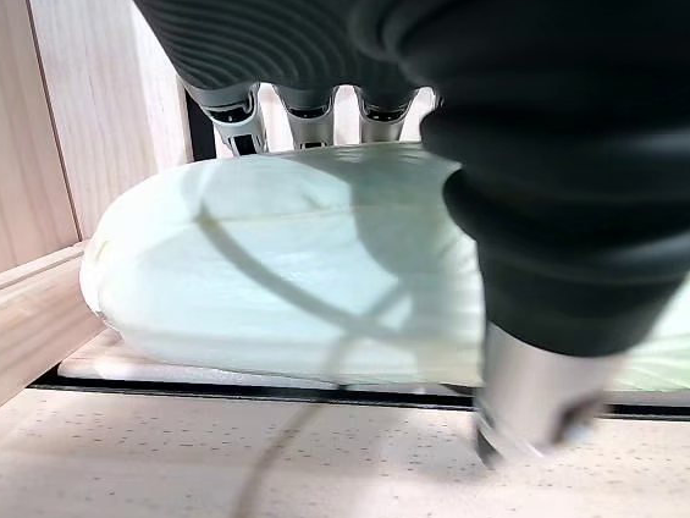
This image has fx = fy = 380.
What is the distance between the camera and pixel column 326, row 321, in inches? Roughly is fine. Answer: 4
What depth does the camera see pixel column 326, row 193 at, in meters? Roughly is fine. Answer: 0.10
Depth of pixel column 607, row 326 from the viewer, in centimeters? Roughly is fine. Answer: 6
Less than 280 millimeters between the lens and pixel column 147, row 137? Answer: Yes
